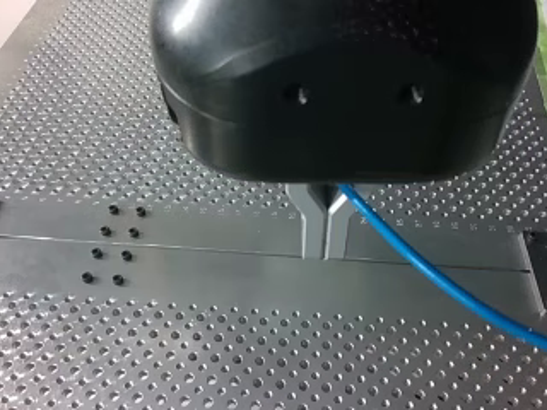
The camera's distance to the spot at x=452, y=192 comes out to 0.602 m.
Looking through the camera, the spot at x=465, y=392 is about 0.442 m away.
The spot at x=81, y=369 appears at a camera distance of 0.456 m.
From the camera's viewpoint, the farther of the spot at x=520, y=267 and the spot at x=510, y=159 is the spot at x=510, y=159.
